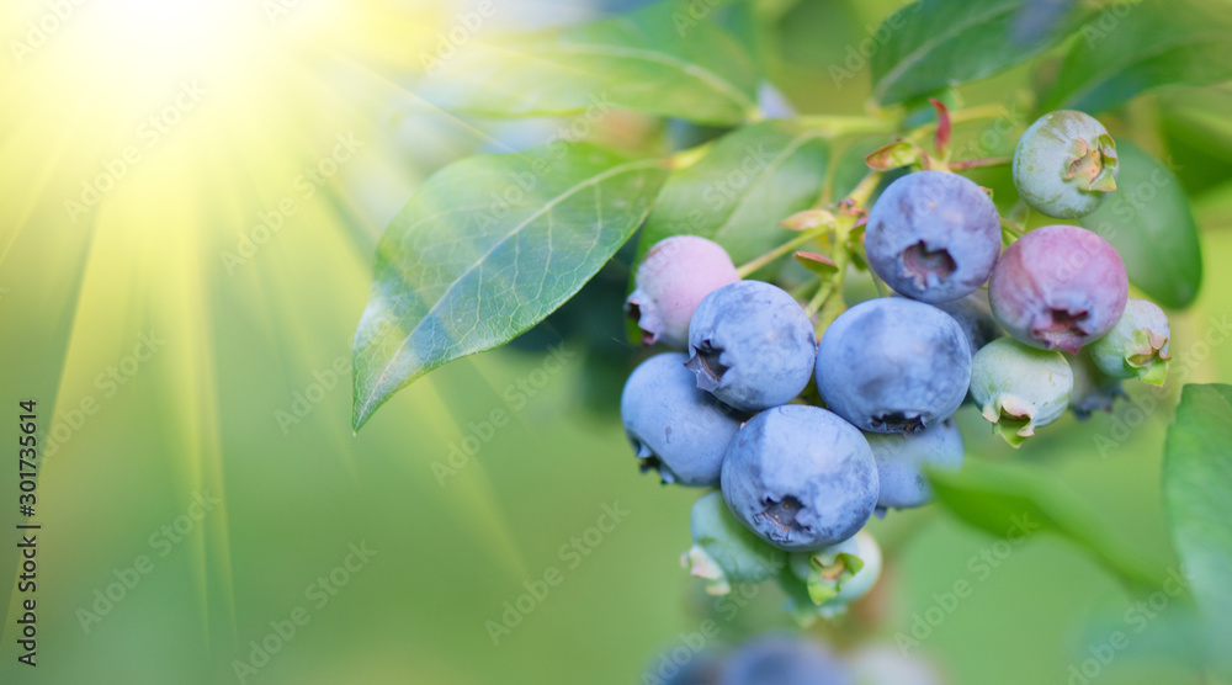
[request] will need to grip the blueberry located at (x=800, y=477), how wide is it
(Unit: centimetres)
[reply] Around 1.5 centimetres.
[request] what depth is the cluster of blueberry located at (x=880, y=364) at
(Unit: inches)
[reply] Around 3.6 inches.
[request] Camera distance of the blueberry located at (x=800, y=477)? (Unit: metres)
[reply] Around 0.091 metres.
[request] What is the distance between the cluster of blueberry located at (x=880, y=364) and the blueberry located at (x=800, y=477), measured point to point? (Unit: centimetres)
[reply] Around 1.3 centimetres.
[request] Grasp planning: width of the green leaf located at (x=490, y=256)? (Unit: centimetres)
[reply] Around 2.0 centimetres.
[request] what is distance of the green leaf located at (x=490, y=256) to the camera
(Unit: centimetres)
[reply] Around 10.9 centimetres.
